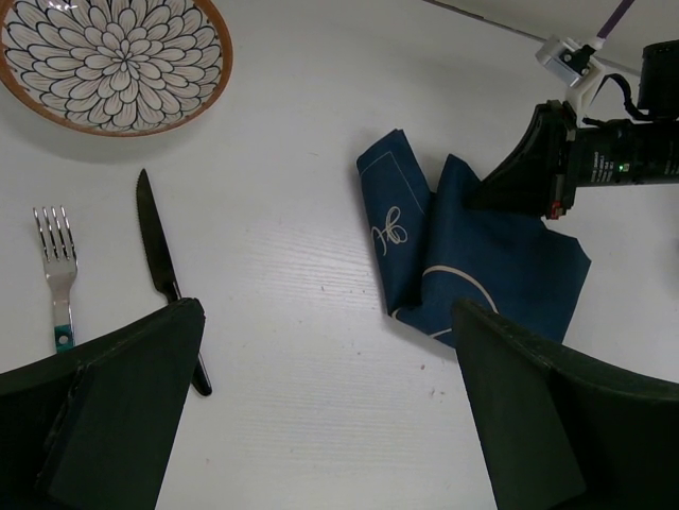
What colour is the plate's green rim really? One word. Brown
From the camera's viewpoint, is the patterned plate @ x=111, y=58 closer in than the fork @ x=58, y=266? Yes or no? no
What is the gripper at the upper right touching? A dark blue cloth
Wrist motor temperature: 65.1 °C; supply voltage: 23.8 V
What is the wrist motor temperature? The wrist motor temperature is 65.1 °C.
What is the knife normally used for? Cutting food
